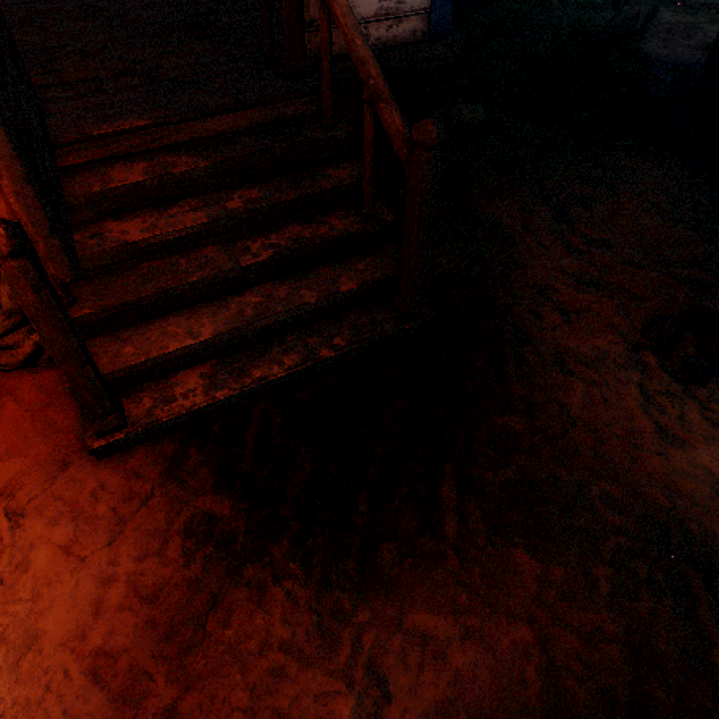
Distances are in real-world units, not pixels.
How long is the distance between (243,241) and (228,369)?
2.32ft

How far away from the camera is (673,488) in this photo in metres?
2.27

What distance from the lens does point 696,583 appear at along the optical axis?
2.00m

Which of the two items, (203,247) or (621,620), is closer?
(621,620)

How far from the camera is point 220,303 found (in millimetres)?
2613

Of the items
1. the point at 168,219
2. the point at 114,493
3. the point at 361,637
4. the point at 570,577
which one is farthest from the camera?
the point at 168,219

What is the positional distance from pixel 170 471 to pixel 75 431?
57 centimetres

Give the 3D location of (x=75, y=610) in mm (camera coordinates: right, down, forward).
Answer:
(-1068, 933, 1911)

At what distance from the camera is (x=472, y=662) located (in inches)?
72.3

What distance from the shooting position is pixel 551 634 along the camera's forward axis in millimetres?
1896

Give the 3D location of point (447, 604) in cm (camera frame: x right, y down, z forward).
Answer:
(32, 91, 196)

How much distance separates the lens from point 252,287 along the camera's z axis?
2.70 metres

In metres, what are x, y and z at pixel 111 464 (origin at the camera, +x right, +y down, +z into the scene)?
(-1.14, 0.48, 2.32)

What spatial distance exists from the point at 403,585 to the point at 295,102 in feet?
8.42

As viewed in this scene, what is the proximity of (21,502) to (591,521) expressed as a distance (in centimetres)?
244

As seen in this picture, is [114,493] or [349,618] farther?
[114,493]

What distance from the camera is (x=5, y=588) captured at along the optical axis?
6.45 ft

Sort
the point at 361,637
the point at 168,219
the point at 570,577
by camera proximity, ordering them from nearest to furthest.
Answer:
the point at 361,637 < the point at 570,577 < the point at 168,219

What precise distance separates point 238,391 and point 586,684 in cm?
177

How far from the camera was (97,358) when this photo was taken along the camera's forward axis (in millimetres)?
2344

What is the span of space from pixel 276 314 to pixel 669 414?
1998 mm

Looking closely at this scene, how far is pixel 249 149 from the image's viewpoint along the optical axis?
2700 mm

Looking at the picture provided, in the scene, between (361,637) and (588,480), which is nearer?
(361,637)
